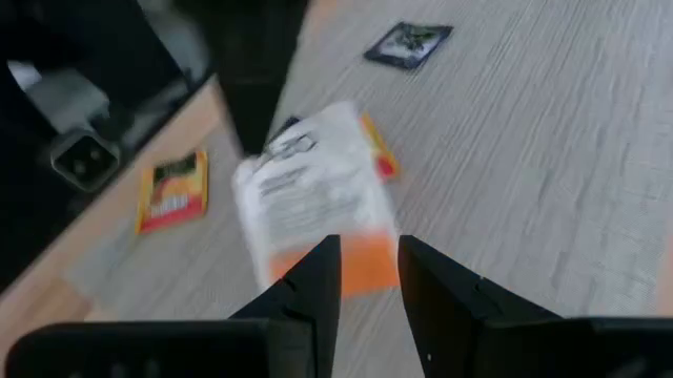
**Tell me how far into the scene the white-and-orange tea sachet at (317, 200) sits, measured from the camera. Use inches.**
It's 5.9 inches away.

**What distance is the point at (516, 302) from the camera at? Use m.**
It's about 0.063 metres away.

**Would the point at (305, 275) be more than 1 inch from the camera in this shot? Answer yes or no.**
Yes.

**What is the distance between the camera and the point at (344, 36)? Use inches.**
Depth: 16.3 inches.

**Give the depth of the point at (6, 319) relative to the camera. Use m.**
The point at (6, 319) sits about 0.268 metres away.

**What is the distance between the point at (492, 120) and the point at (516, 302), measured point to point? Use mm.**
~238 millimetres

